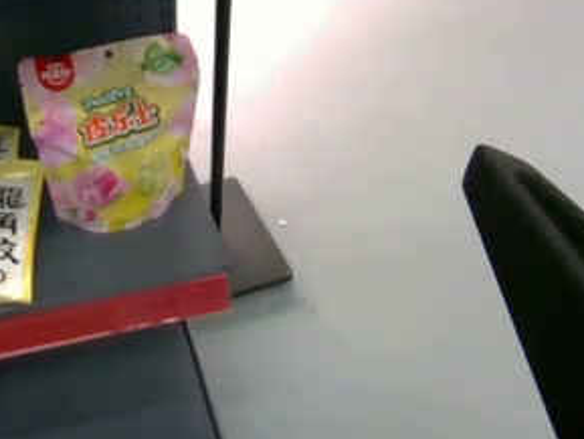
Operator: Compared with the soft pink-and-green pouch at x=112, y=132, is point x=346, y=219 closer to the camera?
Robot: No
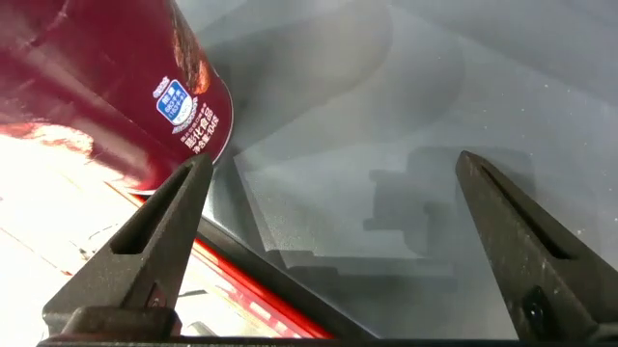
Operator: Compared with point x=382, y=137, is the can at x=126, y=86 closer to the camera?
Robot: Yes
